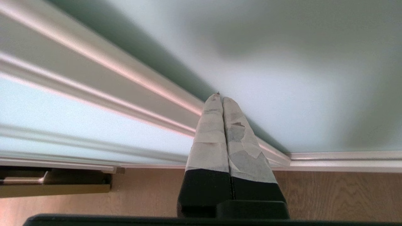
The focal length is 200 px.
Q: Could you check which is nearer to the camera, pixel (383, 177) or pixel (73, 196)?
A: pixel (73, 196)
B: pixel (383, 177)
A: B
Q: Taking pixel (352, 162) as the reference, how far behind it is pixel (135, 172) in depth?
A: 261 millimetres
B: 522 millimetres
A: B
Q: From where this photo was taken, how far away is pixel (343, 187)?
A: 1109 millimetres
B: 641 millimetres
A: B
